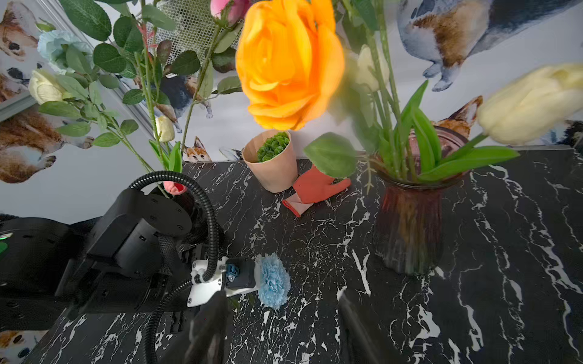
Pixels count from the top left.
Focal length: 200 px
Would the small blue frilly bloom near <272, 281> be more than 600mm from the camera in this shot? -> no
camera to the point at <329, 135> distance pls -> 194mm
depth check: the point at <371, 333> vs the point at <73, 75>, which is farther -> the point at <73, 75>
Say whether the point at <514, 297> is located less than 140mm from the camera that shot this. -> no
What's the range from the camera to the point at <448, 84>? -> 419mm
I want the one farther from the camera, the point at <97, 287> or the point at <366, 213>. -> the point at <366, 213>
